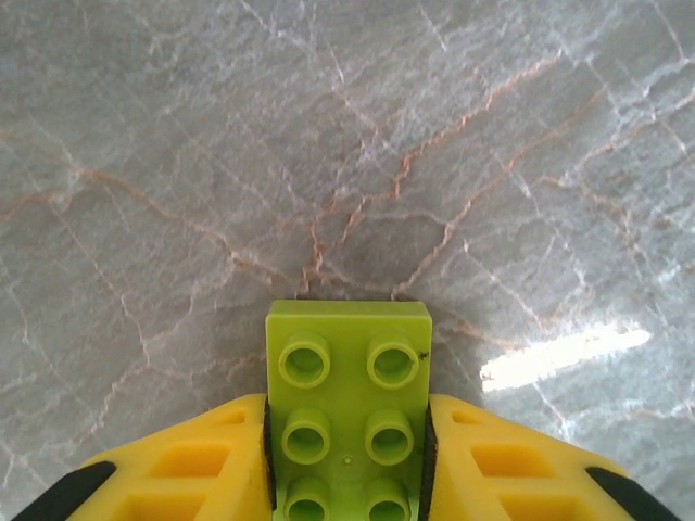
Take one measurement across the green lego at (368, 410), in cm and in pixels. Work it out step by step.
Actual size ≈ 3.0 cm
Opposite edges: (270, 410), (425, 410)
Size in the image = 425 - 270 = 155 px
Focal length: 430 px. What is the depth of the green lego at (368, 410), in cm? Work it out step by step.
Depth = focal length * actual size / size in the image = 430 * 3.0 / 155 = 8.3 cm
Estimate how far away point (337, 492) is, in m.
0.085
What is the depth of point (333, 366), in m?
0.081
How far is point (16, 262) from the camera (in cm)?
9.0
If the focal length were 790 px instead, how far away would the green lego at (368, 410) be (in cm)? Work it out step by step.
Depth = focal length * actual size / size in the image = 790 * 3.0 / 155 = 15.3 cm
